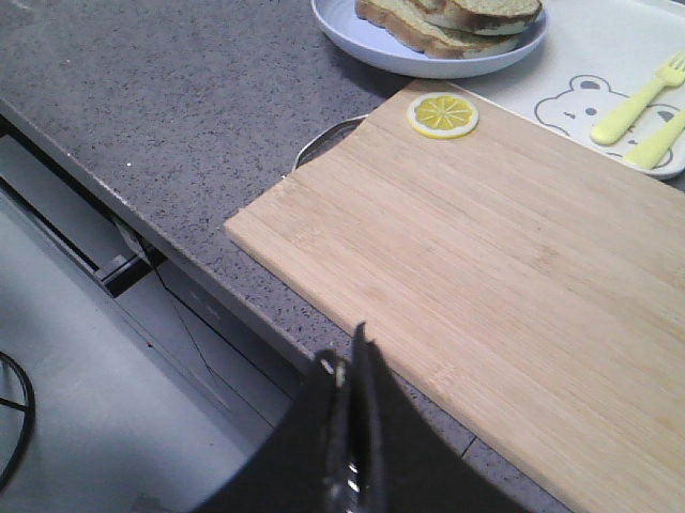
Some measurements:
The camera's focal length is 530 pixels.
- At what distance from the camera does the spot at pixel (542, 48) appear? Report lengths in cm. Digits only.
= 52.2
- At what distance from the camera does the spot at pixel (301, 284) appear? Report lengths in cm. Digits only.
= 34.3
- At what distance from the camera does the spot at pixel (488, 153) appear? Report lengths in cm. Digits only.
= 41.2
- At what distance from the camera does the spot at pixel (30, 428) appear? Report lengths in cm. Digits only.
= 115.2
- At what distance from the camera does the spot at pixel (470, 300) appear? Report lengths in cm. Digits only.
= 32.9
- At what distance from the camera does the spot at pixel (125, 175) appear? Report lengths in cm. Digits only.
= 43.1
